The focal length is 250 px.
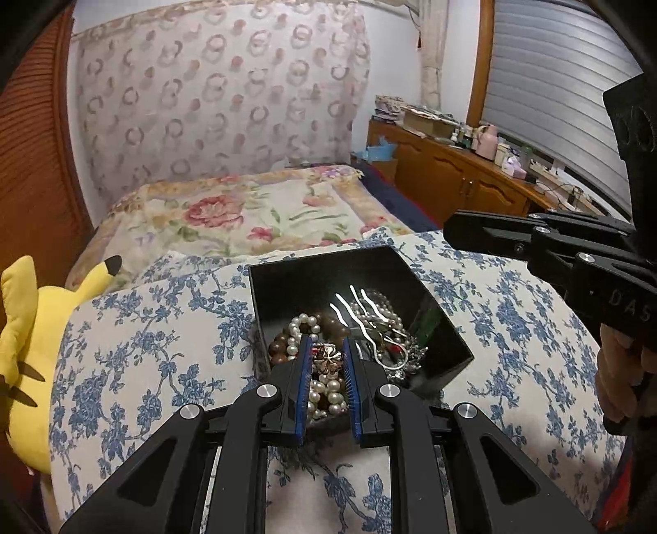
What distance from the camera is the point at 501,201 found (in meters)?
1.077

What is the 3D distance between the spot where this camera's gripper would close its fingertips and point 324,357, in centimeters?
3.8

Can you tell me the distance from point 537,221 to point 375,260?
0.494 feet

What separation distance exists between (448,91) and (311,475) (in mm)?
2360

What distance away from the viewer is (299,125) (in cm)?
172.7

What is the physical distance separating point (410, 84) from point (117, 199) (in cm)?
269.0

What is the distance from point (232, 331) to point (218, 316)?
0.024 m

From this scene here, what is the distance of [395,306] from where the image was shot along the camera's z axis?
0.749ft

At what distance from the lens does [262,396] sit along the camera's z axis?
75 millimetres

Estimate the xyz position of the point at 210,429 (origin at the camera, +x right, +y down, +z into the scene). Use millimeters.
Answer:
(-37, 47, 63)

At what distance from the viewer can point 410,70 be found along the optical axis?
5.298ft

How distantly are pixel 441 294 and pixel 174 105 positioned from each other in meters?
1.987

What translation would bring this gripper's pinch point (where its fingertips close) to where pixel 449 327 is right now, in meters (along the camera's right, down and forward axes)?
(0.087, -0.001, 0.034)

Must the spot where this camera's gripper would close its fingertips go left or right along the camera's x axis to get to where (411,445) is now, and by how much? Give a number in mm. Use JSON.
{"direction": "right", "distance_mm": 22}

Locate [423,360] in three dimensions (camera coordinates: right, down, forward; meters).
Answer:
(0.079, 0.067, 0.193)

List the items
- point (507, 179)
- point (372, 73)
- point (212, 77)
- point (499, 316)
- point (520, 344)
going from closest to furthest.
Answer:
point (520, 344) < point (499, 316) < point (507, 179) < point (212, 77) < point (372, 73)

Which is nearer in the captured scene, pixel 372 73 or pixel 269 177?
pixel 269 177

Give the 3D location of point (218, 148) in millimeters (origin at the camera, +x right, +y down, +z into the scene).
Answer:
(-830, -994, 1600)

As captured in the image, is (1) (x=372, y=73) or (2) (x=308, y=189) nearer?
(2) (x=308, y=189)

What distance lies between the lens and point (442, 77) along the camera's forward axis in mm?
1434

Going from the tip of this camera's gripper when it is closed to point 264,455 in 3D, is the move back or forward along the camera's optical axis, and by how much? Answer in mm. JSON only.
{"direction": "back", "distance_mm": 73}

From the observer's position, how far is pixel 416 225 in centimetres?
95.2

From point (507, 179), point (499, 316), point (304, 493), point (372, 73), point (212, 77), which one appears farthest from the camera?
point (372, 73)

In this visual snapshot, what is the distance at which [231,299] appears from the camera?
0.238 meters

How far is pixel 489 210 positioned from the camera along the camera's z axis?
3.834 ft

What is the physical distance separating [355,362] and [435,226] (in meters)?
0.993
